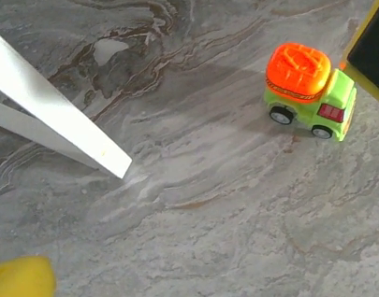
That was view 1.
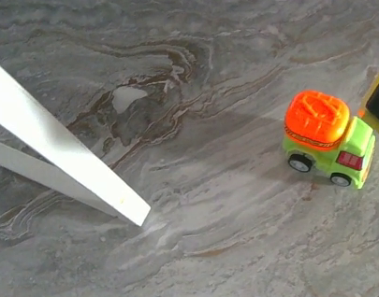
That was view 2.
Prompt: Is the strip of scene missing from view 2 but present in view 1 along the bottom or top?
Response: bottom

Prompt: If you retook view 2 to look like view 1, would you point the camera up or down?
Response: down

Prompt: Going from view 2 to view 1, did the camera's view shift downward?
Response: yes

